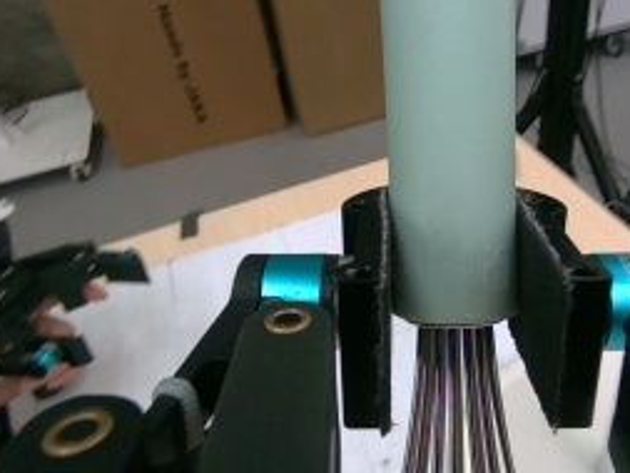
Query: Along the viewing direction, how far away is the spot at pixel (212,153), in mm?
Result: The depth is 2132 millimeters.
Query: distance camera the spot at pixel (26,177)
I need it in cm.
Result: 223.8 centimeters, roughly.
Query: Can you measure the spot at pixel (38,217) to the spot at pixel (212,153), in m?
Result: Straight line: 0.625 meters.
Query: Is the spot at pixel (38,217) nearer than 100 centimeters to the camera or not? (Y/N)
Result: N
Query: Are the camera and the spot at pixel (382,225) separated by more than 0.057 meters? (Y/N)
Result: Y
